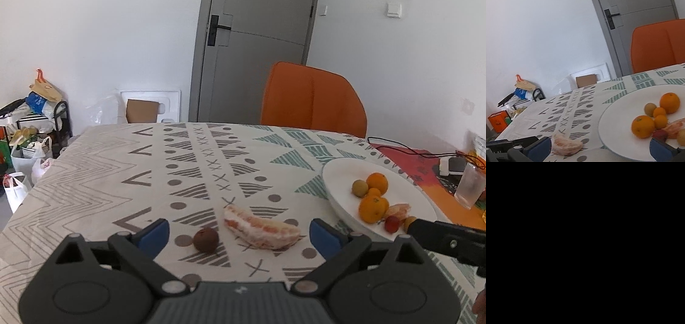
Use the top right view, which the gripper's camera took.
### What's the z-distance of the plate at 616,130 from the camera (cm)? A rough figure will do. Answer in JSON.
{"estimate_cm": 25}

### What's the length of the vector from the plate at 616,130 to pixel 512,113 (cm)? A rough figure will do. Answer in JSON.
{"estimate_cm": 217}

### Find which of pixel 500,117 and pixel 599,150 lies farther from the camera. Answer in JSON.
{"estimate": "pixel 500,117"}

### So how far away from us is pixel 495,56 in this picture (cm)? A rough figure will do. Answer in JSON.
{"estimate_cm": 200}

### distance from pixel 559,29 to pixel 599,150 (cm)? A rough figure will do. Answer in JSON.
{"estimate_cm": 169}

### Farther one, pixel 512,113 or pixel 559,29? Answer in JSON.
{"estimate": "pixel 512,113"}

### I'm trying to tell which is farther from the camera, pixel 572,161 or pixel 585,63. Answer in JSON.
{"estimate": "pixel 585,63"}

